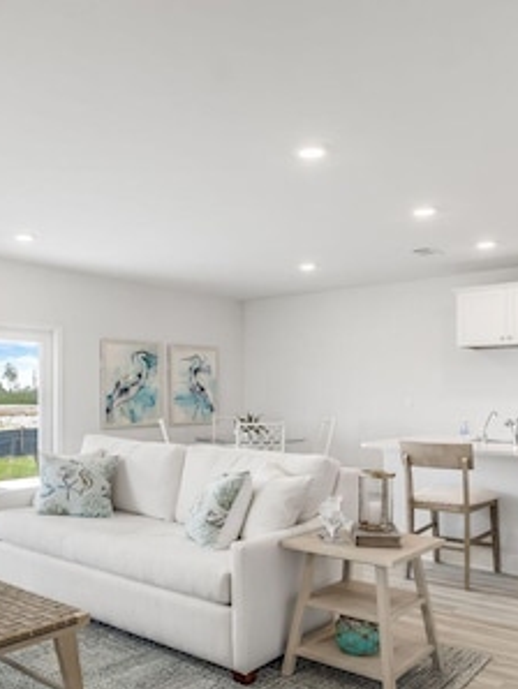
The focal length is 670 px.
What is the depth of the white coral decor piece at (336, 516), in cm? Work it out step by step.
Endpoints: (336, 495), (336, 542)
Actual span ≈ 20.1 cm
Span in pixels = 542 - 495 = 47 px
Depth = focal length * actual span / span in pixels = 670 * 20.1 / 47 = 286.5 cm
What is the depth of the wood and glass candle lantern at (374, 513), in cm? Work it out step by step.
Endpoints: (379, 469), (376, 547)
Actual span ≈ 31.9 cm
Span in pixels = sqrt((379 - 376)^2 + (547 - 469)^2) = 78 px
Depth = focal length * actual span / span in pixels = 670 * 31.9 / 78 = 274.0 cm
